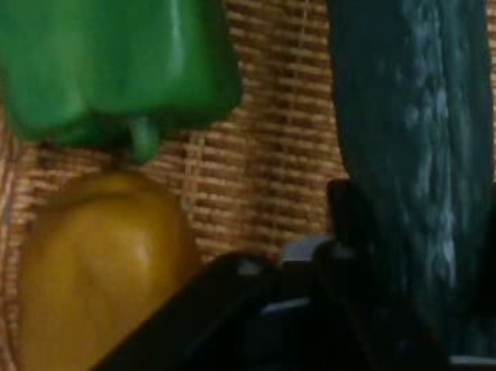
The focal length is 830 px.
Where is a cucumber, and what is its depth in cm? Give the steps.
Location: (399, 10)
Opposite edges: (330, 58), (487, 42)
Apparent size = sqrt((487 - 330)**2 + (58 - 42)**2) = 158 px
Real size ~ 3.0 cm
Distance from the camera = focal length * real size / apparent size = 830 * 3.0 / 158 = 15.8 cm
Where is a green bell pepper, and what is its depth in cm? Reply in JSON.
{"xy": [105, 10], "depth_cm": 22.6}
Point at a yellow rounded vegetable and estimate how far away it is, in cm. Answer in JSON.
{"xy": [104, 276], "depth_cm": 23.2}
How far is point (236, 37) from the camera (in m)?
0.284
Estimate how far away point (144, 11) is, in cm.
22.5
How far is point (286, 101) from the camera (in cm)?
28.1
